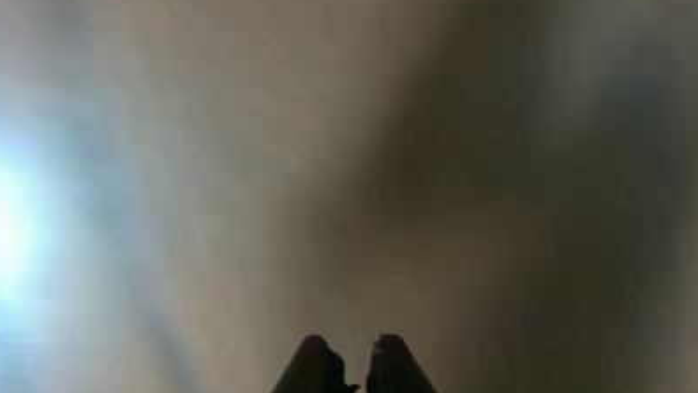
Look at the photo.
[INFO] the surface at (288, 191) → the surface at (348, 44) length: 51 millimeters
[INFO] the surface at (686, 145) depth estimate: 221 millimeters
[INFO] the surface at (288, 191) depth estimate: 183 millimeters
[INFO] the surface at (29, 41) to the surface at (193, 2) dist: 47 millimeters
[INFO] the surface at (612, 207) → the surface at (536, 208) length: 33 millimeters
[INFO] the surface at (348, 44) depth estimate: 182 millimeters
[INFO] distance from camera to the surface at (193, 2): 168 millimeters
